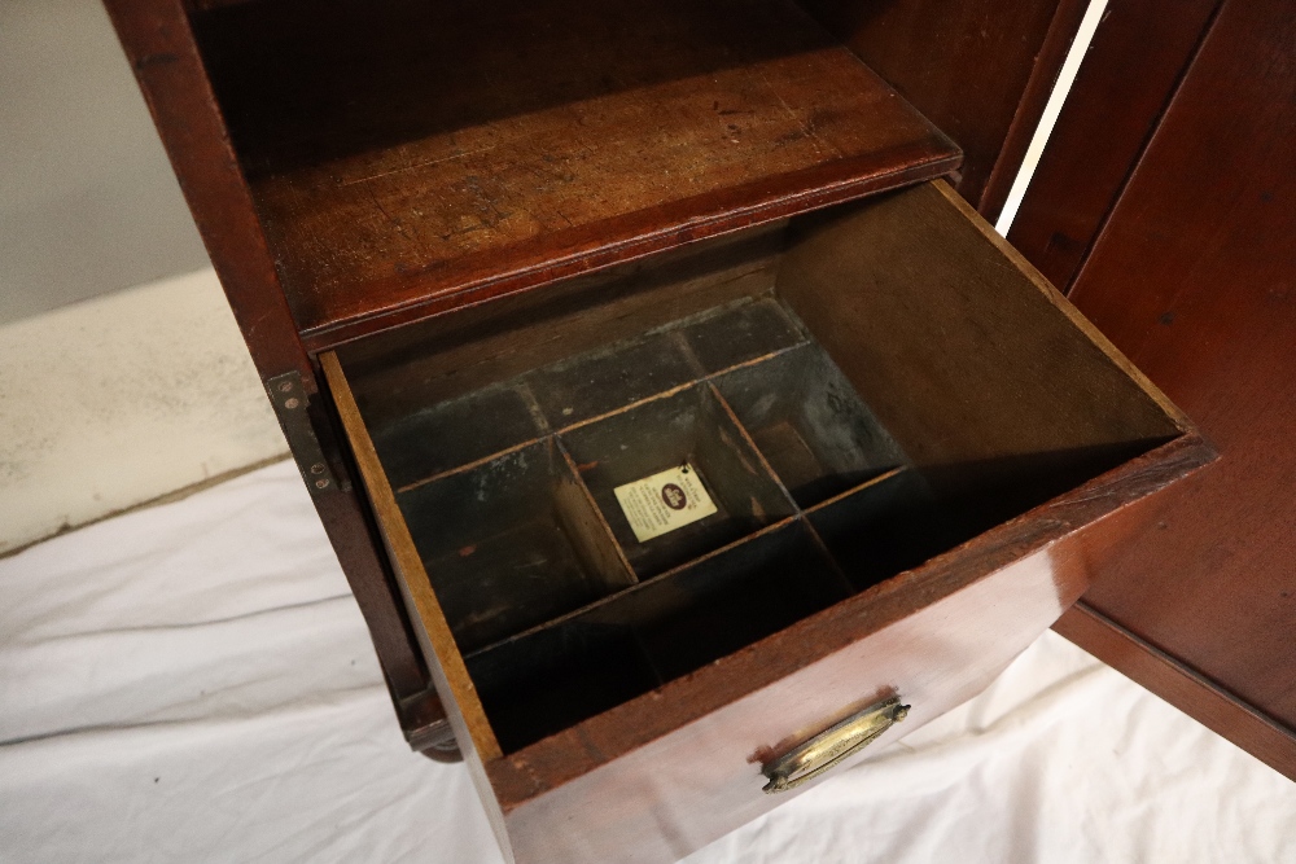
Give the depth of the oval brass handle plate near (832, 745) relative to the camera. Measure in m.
Roughly 0.689 m from the viewpoint.
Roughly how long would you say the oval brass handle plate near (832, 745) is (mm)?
I'd put the oval brass handle plate near (832, 745) at 97 mm.
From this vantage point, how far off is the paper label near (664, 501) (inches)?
37.0 in.
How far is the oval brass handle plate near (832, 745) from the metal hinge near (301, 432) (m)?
roughly 0.356 m
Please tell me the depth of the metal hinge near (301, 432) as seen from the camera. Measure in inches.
Roughly 25.2 in from the viewpoint.
